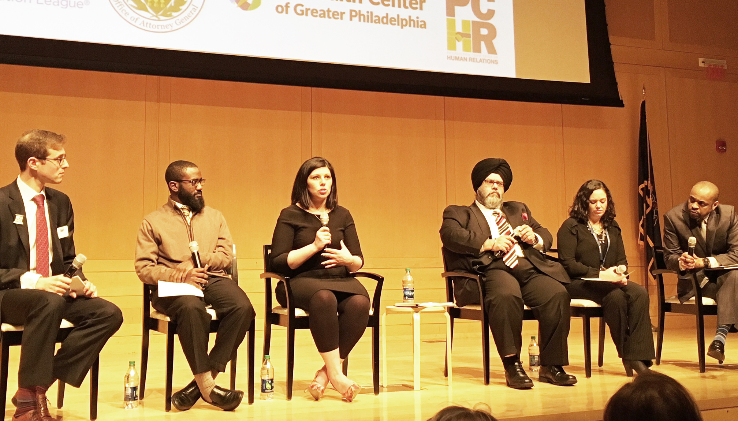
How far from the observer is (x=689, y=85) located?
691 cm

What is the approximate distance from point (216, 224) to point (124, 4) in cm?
221

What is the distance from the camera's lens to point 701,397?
3.06 metres

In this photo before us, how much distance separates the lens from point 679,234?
4305 mm

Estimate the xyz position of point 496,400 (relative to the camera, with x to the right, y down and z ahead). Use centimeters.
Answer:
(57, 85, 317)

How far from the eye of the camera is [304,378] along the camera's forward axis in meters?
3.96

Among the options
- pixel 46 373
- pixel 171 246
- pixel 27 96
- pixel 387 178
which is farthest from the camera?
pixel 387 178

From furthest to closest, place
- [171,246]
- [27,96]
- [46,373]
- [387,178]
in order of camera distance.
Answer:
[387,178] > [27,96] > [171,246] > [46,373]

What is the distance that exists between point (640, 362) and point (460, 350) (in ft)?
5.78

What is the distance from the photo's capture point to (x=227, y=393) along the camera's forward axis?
9.87ft

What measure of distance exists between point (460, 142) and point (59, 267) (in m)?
3.92

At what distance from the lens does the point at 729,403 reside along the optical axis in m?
2.96

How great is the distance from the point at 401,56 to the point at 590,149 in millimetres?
2173

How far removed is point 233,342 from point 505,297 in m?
1.39

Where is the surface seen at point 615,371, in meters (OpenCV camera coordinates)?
(1.43, 0.93, 4.10)

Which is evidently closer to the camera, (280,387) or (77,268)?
(77,268)

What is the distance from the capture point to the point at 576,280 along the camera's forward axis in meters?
3.96

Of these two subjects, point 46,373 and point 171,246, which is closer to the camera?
point 46,373

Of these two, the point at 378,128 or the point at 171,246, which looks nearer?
the point at 171,246

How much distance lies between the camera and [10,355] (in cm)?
471

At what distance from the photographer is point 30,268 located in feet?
9.57

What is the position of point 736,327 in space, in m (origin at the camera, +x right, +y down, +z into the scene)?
(2.03, 0.65, 3.91)

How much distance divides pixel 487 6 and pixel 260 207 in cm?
249
